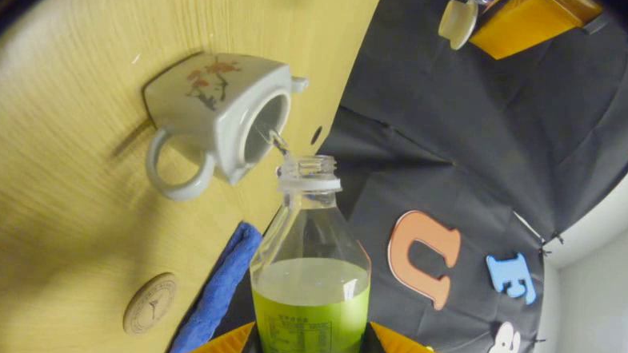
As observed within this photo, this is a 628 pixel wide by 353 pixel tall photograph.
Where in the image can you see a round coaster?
(150,303)

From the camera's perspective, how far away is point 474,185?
1.013 metres

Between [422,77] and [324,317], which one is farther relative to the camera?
[422,77]

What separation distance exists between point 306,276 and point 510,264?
1229 mm

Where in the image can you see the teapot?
(219, 120)

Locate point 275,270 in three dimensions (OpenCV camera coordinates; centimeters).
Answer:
(-1.7, 4.6, 10.4)

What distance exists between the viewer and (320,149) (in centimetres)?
86.5

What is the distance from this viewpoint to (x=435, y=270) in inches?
28.13

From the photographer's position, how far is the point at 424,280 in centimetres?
67.9

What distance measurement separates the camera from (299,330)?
0.090 meters

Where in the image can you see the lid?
(458, 22)

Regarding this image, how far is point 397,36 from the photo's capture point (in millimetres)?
759

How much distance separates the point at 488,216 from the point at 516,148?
1.221 ft

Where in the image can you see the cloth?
(215,295)

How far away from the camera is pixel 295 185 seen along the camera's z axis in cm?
11.7

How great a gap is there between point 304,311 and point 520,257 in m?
1.350

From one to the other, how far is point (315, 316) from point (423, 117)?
97.6 cm

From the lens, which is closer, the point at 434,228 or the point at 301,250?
the point at 301,250

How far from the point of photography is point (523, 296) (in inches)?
30.22

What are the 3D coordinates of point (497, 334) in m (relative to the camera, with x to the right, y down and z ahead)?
(0.732, 0.661, 0.617)

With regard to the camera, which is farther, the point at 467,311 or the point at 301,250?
the point at 467,311
